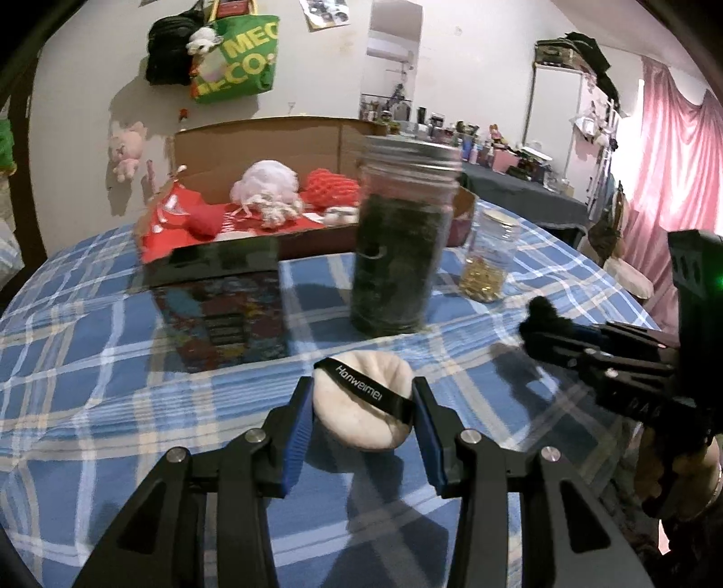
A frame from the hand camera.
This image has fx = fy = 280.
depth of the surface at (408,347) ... 7.1in
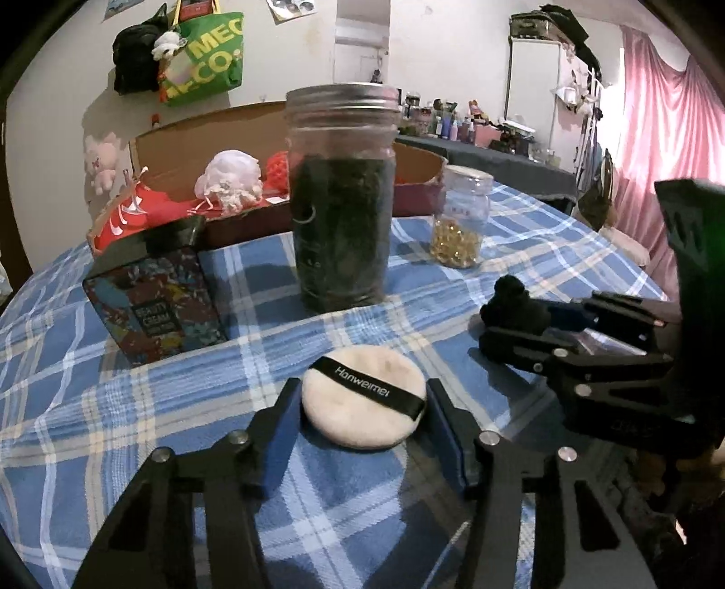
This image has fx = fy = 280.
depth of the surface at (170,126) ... 10.6in
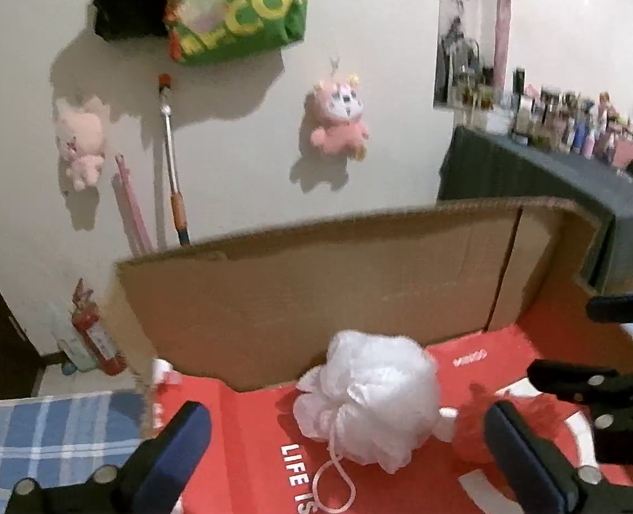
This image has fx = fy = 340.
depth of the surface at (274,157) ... 39.8in
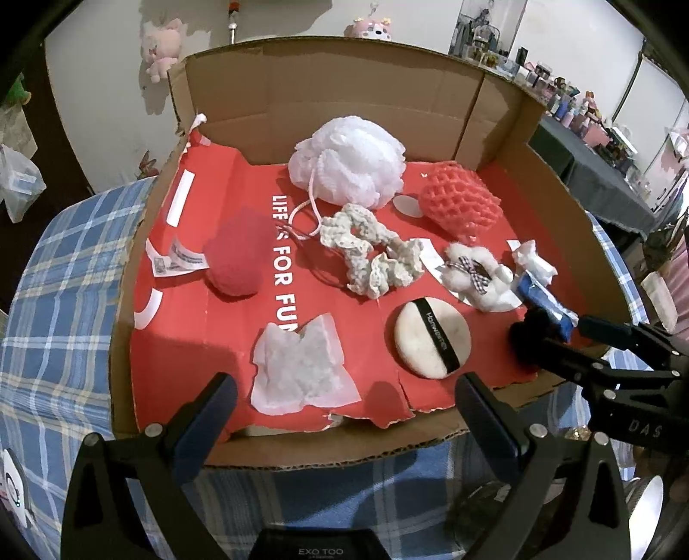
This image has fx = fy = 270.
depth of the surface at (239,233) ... 6.2in
